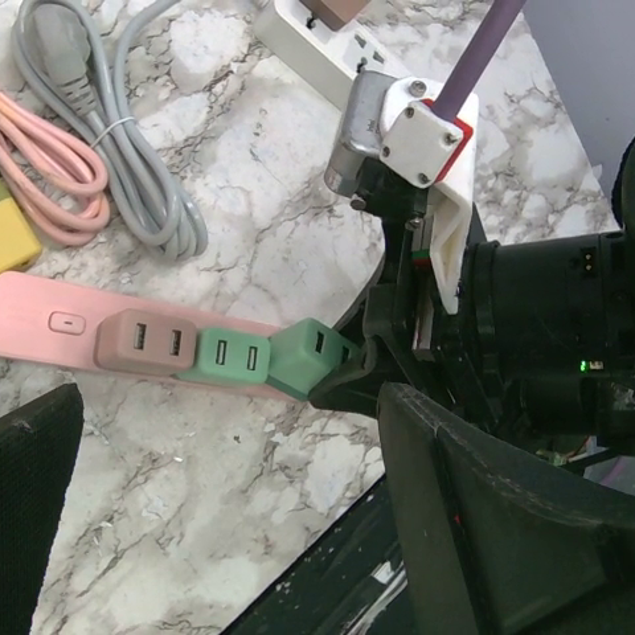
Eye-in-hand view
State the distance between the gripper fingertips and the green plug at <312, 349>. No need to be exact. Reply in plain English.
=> From the end effector fingertips to the green plug at <312, 349> it is 15cm.
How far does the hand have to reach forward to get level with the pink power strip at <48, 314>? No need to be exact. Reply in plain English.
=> For the fingertips to be even with the pink power strip at <48, 314>, the arm must advance 11cm.
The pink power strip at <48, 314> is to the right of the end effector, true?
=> nope
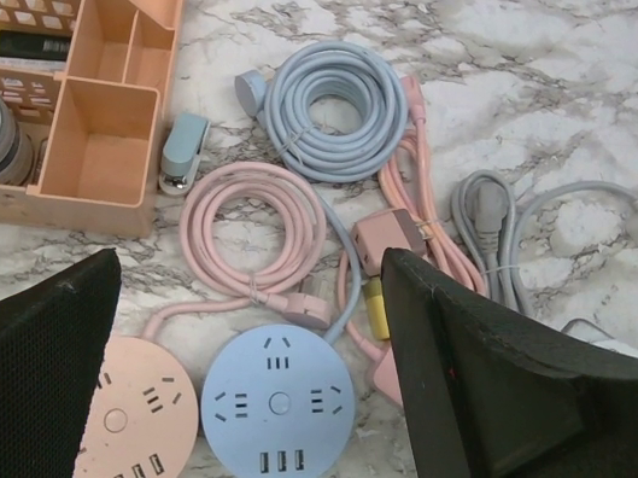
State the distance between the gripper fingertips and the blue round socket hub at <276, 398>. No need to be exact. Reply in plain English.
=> From the end effector fingertips to the blue round socket hub at <276, 398> it is 24cm.
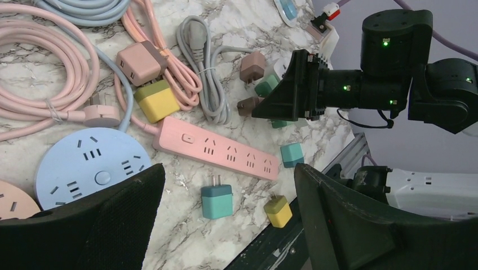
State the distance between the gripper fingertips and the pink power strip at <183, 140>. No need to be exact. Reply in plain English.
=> From the end effector fingertips to the pink power strip at <183, 140> it is 19cm.
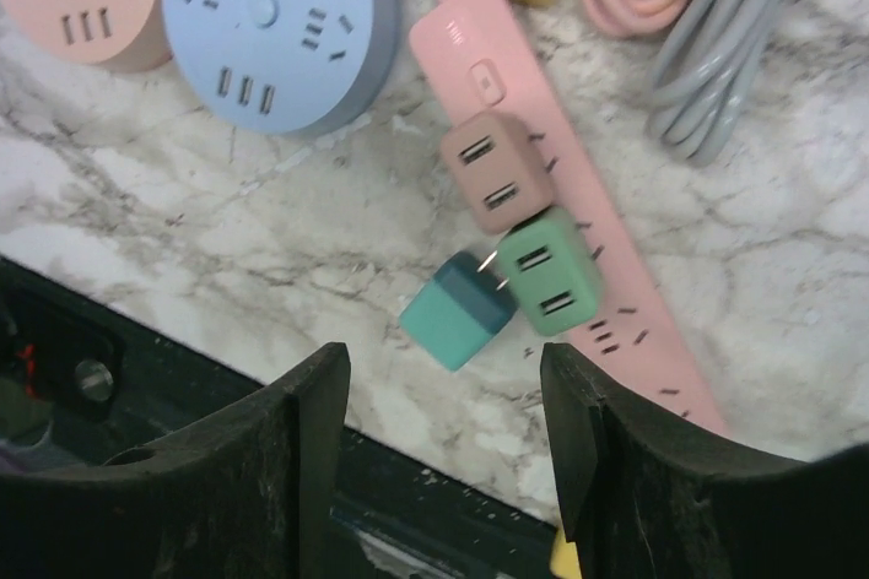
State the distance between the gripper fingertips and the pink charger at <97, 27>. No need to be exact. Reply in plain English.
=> From the end effector fingertips to the pink charger at <97, 27> it is 26cm.
